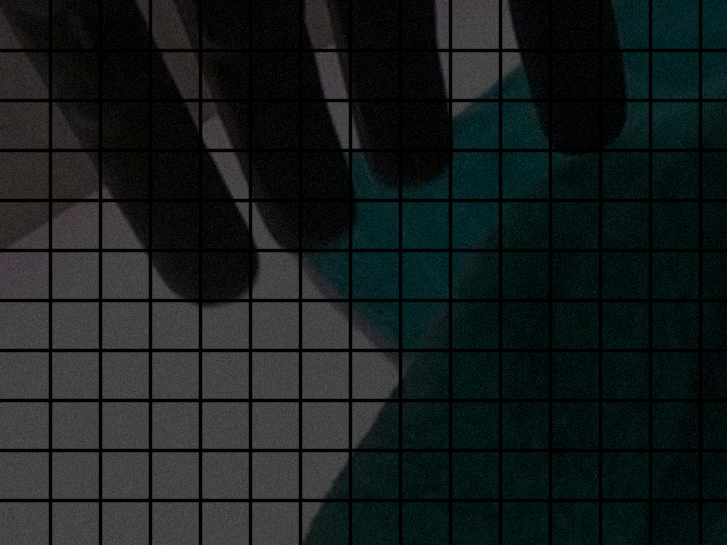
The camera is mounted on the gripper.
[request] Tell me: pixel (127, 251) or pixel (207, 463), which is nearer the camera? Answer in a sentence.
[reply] Pixel (207, 463) is closer.
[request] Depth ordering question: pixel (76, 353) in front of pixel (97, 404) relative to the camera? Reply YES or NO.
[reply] NO
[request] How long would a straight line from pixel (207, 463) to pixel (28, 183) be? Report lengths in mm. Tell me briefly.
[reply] 433mm or so.
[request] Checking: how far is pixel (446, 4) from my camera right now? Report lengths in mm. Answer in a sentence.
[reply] The camera is 634mm from pixel (446, 4).
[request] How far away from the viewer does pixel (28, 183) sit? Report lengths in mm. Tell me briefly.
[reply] Roughly 697mm from the viewpoint.
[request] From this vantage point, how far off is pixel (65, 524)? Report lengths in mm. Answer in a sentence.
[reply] It's roughly 324mm from the lens.
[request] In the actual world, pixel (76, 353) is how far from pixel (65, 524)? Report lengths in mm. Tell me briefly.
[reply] About 141mm apart.
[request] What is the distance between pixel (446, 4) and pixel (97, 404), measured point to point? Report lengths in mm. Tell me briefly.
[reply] Approximately 346mm.
